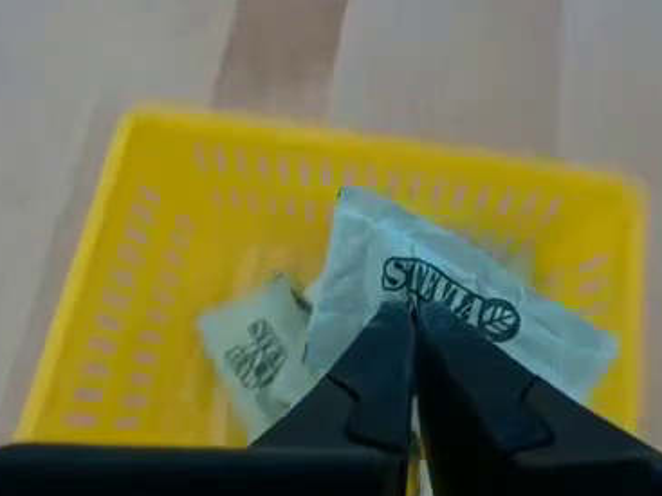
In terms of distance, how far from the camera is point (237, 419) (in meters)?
0.200

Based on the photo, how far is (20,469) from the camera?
3.5cm

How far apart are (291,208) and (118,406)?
0.279ft

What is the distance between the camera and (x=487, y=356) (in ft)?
0.269

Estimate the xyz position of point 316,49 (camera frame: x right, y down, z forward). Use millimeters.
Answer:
(-6, -85, 246)

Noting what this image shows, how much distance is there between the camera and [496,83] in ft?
0.776

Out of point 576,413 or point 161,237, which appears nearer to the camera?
point 576,413

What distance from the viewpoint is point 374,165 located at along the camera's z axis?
17.5 centimetres

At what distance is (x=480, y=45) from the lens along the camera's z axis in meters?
0.242

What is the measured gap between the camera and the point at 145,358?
0.647 feet

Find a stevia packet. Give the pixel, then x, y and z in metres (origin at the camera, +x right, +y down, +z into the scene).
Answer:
[482,280], at (0.030, 0.006, 0.114)

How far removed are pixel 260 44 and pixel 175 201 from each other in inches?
3.47

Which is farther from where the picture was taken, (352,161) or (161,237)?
(161,237)

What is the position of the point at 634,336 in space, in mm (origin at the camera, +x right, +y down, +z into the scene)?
(78, 23, 150)

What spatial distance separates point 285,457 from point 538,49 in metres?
0.243

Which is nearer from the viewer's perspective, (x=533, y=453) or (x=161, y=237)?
(x=533, y=453)

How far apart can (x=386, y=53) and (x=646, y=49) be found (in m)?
0.108

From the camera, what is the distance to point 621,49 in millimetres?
238
